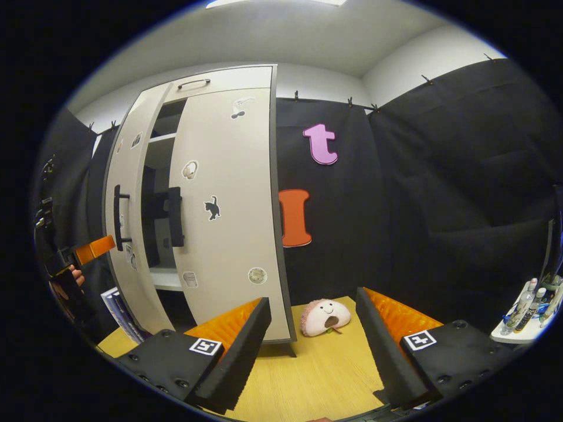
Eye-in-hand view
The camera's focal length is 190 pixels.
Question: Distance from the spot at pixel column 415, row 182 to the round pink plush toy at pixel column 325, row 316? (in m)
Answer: 0.82m.

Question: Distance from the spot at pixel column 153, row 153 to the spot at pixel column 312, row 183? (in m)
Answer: 0.73m.

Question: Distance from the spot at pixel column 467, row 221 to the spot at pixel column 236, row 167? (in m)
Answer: 0.87m.

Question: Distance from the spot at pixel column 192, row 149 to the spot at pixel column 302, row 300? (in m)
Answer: 0.92m.

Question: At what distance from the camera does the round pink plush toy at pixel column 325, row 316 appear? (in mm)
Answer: 601mm.

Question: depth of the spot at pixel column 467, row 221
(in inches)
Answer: 19in.

